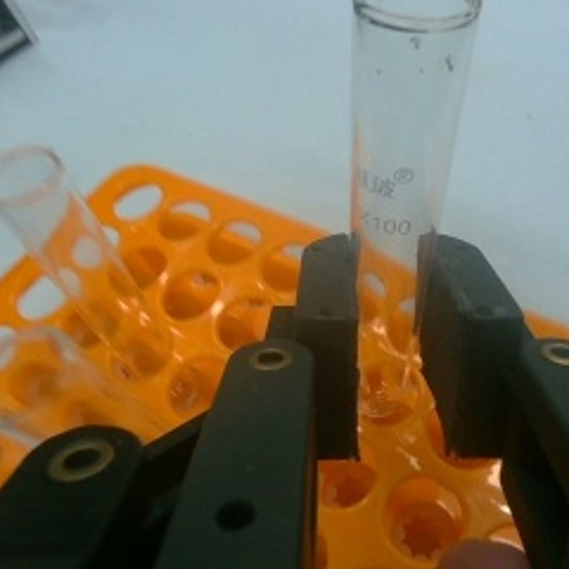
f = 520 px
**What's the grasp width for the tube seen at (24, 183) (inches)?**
The true width of the tube seen at (24, 183) is 0.6 in.

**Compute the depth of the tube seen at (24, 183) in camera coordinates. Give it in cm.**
Measured from the camera, the tube seen at (24, 183) is 9.8 cm away.

